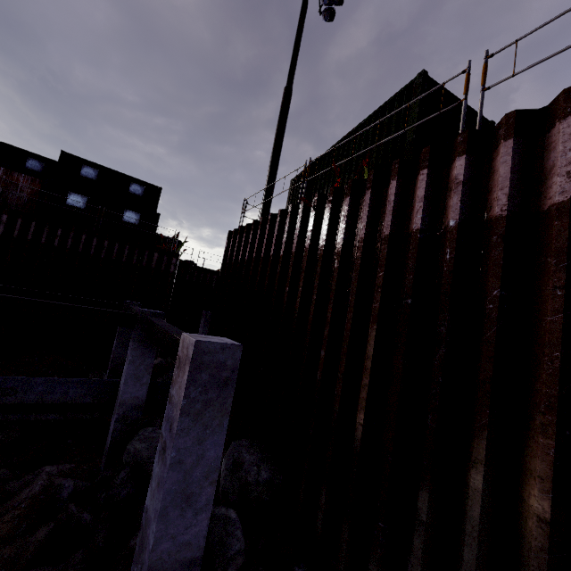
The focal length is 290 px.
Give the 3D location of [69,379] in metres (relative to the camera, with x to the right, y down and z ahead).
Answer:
(-6.38, 2.78, 8.42)

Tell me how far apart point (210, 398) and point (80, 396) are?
24.3ft

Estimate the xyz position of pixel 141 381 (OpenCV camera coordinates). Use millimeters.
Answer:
(-3756, 2500, 7441)

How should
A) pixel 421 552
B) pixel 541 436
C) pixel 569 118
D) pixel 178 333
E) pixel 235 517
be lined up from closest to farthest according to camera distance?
pixel 541 436 → pixel 569 118 → pixel 421 552 → pixel 235 517 → pixel 178 333

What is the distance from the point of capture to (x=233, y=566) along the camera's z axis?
365 centimetres

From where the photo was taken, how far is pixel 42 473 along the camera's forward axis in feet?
22.6

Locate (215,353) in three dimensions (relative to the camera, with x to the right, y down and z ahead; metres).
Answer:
(-0.83, 0.81, 3.38)

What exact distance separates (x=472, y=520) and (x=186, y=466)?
2.97 meters

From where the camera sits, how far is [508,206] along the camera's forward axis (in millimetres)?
3111

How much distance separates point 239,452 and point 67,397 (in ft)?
19.9

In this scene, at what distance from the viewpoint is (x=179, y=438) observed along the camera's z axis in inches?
124

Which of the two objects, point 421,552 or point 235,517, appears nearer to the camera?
point 421,552

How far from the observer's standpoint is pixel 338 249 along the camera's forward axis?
5.24m

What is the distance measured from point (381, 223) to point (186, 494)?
457 cm

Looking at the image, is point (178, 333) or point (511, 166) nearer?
point (511, 166)

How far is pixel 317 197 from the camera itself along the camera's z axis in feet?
20.2

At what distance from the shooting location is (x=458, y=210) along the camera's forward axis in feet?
11.7

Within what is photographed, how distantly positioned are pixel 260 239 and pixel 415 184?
15.3 ft

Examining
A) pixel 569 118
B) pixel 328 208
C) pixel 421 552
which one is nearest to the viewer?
pixel 569 118

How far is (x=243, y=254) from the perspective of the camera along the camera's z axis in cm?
897

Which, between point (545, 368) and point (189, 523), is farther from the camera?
point (189, 523)

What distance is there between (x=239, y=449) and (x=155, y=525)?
8.44 feet

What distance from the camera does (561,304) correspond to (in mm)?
2584
